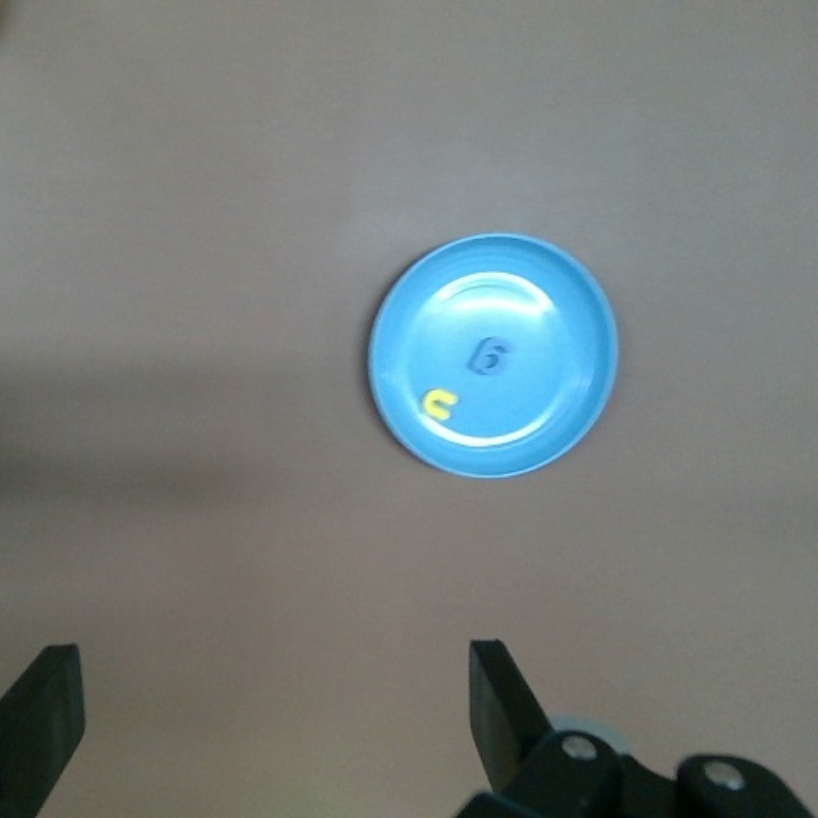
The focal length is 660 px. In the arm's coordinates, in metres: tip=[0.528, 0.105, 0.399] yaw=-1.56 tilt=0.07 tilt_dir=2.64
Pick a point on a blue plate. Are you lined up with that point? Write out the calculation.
Blue plate: at (493, 341)
Spot straight below the gripper: (318, 399)
Error right in the picture ≈ 0.145 m
Error up in the picture ≈ 0.048 m
Picture right, in the arm's axes = (cos(yaw), sin(yaw)) = (cos(-1.56), sin(-1.56)) = (0.011, -1.000)
Picture up, in the arm's axes = (-sin(yaw), cos(yaw)) = (1.000, 0.011)
Move = error right * picture right + error up * picture up = 0.145 * (0.011, -1.000) + 0.048 * (1.000, 0.011) = (0.050, -0.144) m
Goal = tip + move = (0.528, 0.105) + (0.050, -0.144) = (0.578, -0.039) m
Distance to move = sqrt(0.050^2 + (-0.144)^2) = 0.152 m
Lined up (within 0.02 m)? 0.152 >= 0.02, so no
